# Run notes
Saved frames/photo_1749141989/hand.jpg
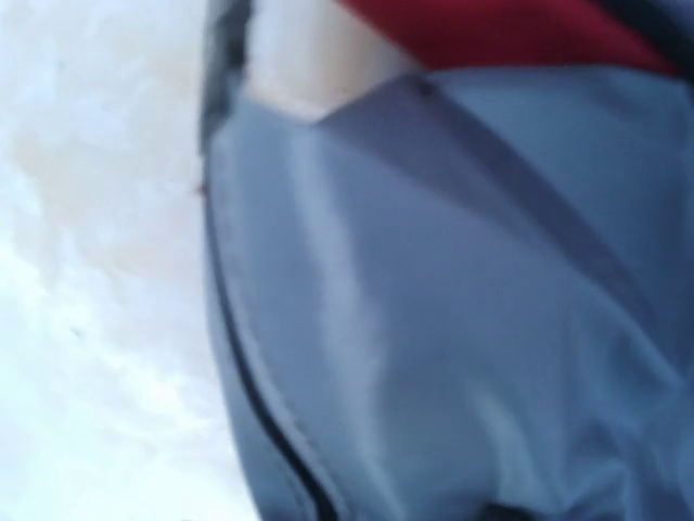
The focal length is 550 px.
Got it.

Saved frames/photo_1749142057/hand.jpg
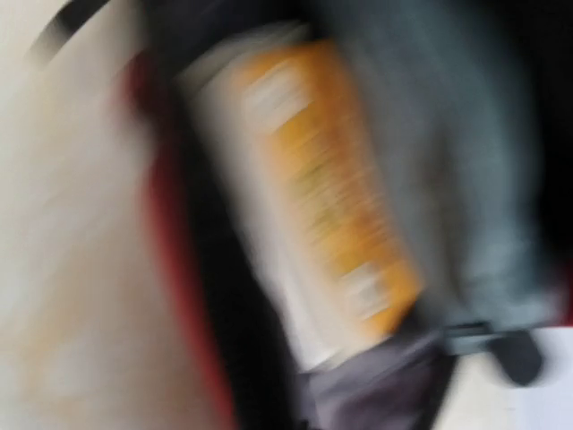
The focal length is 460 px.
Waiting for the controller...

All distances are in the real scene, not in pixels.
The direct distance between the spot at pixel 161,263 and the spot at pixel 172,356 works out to 4.8 centimetres.
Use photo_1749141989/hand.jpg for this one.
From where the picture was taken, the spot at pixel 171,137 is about 14.8 centimetres away.
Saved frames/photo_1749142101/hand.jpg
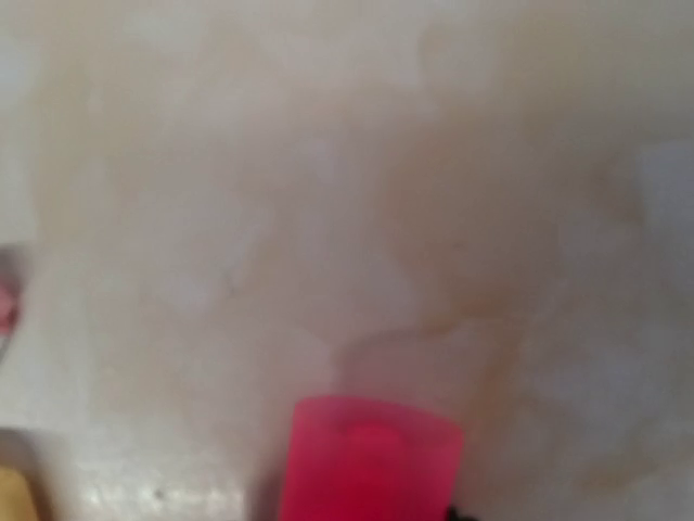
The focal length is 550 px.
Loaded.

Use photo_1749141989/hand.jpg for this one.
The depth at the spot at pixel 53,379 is 14.8 centimetres.
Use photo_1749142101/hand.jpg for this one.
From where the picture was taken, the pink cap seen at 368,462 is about 8.1 centimetres away.
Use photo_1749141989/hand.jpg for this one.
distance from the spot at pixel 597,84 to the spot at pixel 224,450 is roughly 15.0 centimetres
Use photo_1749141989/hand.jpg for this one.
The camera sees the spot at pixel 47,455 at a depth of 14.8 centimetres.
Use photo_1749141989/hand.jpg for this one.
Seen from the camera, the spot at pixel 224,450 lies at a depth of 15.0 centimetres.
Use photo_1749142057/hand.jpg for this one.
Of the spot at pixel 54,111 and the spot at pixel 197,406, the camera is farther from the spot at pixel 197,406.
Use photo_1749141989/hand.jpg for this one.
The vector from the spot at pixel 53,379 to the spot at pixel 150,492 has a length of 4.3 centimetres.
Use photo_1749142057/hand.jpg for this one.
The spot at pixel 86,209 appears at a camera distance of 20.3 centimetres.
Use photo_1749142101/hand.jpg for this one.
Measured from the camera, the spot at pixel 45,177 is 9.4 centimetres away.
